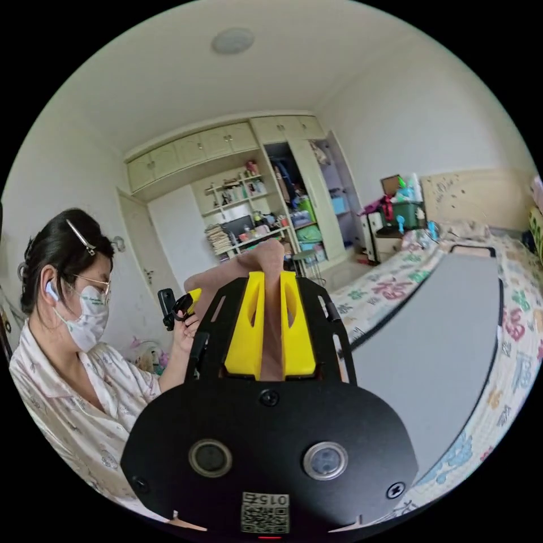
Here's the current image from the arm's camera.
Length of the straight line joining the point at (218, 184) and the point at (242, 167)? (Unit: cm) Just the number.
69
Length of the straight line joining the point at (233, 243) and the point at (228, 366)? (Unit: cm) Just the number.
309
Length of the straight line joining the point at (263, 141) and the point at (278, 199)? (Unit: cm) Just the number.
126
